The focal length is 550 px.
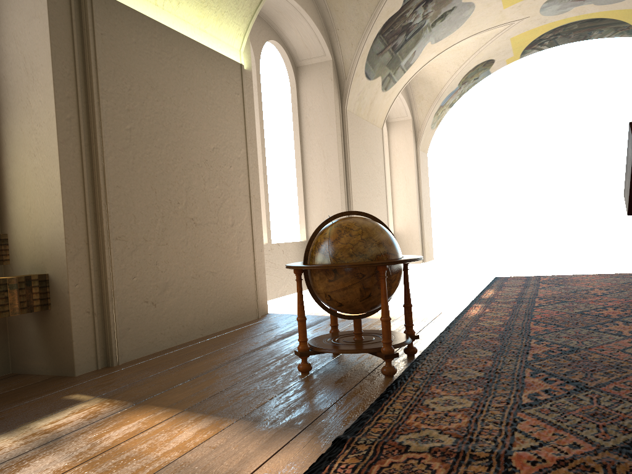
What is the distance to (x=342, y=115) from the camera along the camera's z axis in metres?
12.9

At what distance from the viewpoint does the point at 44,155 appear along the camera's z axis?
5.43 meters

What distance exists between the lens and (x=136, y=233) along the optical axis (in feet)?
20.3

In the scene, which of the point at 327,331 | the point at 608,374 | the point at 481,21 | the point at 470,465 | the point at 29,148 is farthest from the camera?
the point at 481,21

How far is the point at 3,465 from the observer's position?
3.22m

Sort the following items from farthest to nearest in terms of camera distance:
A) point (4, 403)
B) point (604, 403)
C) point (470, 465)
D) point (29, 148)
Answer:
point (29, 148), point (4, 403), point (604, 403), point (470, 465)

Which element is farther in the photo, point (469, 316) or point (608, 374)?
point (469, 316)

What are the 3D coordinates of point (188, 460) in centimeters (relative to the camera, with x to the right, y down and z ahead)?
(-73, 121, 312)

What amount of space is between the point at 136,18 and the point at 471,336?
5.25 m

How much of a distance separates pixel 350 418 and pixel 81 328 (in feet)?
10.5

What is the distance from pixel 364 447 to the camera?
10.1 feet

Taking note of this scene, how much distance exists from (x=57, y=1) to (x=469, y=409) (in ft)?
17.5

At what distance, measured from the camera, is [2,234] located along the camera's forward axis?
5050 millimetres

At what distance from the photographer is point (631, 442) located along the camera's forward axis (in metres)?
2.90

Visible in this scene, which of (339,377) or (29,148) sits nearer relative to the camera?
(339,377)

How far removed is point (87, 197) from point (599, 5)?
1639cm

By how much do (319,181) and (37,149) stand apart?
7.88m

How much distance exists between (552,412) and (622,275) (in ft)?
29.6

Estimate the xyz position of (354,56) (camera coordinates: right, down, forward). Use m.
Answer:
(0.88, -4.35, 12.42)

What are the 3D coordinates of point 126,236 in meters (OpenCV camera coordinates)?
(-2.08, -0.13, 6.03)

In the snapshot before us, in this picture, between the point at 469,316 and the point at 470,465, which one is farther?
the point at 469,316

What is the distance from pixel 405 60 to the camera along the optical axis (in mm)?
14677

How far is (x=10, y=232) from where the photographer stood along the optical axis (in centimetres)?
567
